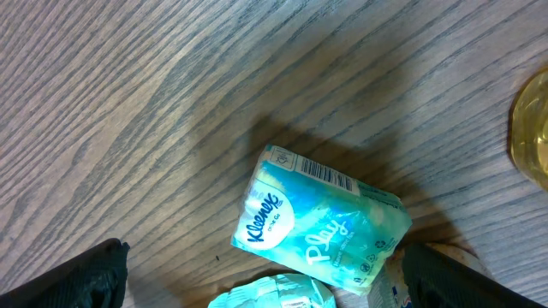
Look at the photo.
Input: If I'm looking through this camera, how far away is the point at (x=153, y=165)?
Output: ~163 millimeters
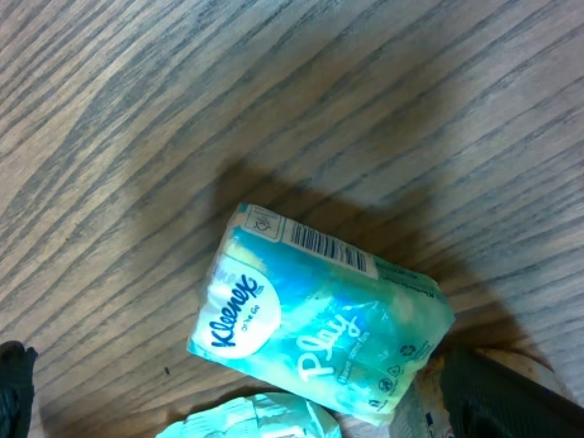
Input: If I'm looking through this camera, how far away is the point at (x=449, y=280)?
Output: ~153 millimeters
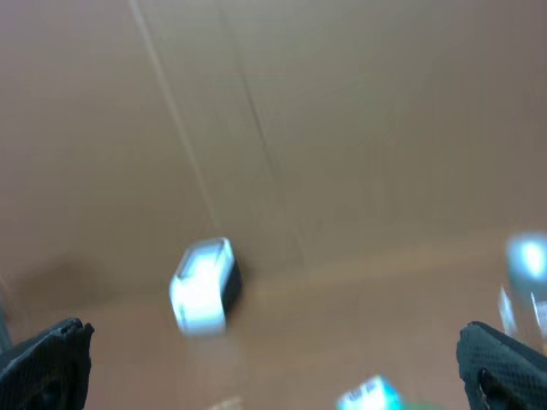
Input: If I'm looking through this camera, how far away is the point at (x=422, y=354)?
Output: ~379 millimeters
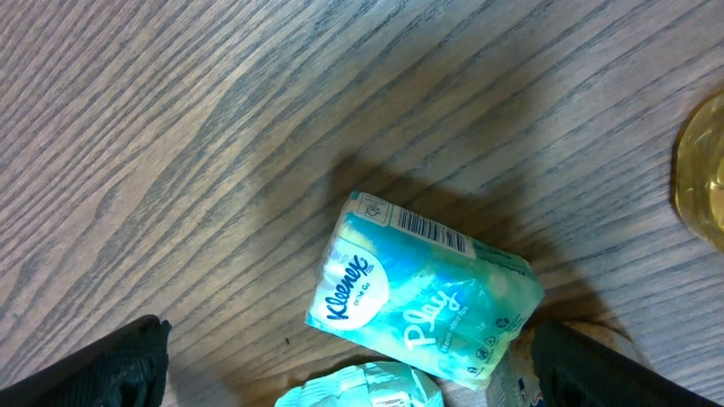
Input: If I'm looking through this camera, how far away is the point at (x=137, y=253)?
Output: ~176 millimeters
